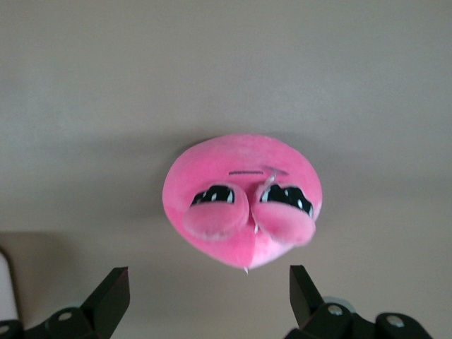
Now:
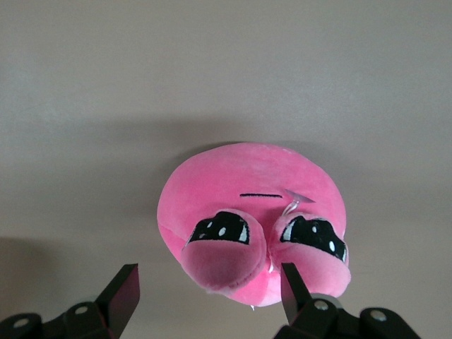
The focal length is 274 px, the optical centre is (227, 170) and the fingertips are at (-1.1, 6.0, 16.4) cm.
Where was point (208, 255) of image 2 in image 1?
[203, 212]
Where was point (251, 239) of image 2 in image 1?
[236, 200]
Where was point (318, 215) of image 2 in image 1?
[291, 184]
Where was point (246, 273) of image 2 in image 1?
[233, 223]
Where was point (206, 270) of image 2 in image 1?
[202, 222]
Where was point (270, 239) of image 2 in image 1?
[252, 202]
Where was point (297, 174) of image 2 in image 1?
[276, 155]
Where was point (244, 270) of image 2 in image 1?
[230, 221]
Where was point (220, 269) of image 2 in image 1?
[212, 221]
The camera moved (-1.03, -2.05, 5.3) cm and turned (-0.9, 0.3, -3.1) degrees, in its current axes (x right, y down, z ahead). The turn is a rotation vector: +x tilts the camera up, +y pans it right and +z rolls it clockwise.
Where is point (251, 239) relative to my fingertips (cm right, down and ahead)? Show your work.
Match in image 1: (236, 200)
Lens distortion: small
With the camera's turn undone = (236, 200) rotated by (0.9, -0.3, 3.1) degrees = (233, 196)
Disparity in y = 196 − 239 = -43 px
Pixels from centre = 196 − 170 = 26 px
Depth = (focal length × move down − pixels from centre × move ahead) ÷ disparity = (274 × (-2.05) − 26 × 5.3) ÷ (-43) = (-561.7 − 137.8) ÷ (-43) = -699.5 ÷ (-43) = 16.3 cm
Right of the camera = (x − centre x) × depth ÷ focal length = (251 − 227) × 16.3 ÷ 274 = 1.4 cm
Down from the camera = (y − centre y) × depth ÷ focal length = (239 − 170) × 16.3 ÷ 274 = 4.1 cm
Offset = (right, down, depth) − fingertips = (1.4, 4.1, 16.3) − (-1.1, 6.0, 16.4) = (2.5, -1.9, -0.1) cm
If I closed now, would that point be between the fingertips? no
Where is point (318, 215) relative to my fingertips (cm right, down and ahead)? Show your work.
Match in image 1: (291, 184)
Lens distortion: small
With the camera's turn undone = (291, 184) rotated by (0.9, -0.3, 3.1) degrees = (289, 183)
Disparity in y = 183 − 215 = -32 px
Pixels from centre = 183 − 170 = 13 px
Depth = (focal length × move down − pixels from centre × move ahead) ÷ disparity = (274 × (-2.05) − 13 × 5.3) ÷ (-32) = (-561.7 − 68.9) ÷ (-32) = -630.6 ÷ (-32) = 19.7 cm
Right of the camera = (x − centre x) × depth ÷ focal length = (318 − 227) × 19.7 ÷ 274 = 6.5 cm
Down from the camera = (y − centre y) × depth ÷ focal length = (215 − 170) × 19.7 ÷ 274 = 3.2 cm
Offset = (right, down, depth) − fingertips = (6.5, 3.2, 19.7) − (-1.1, 6.0, 16.4) = (7.6, -2.8, 3.3) cm
If I closed now, would that point be between the fingertips? no
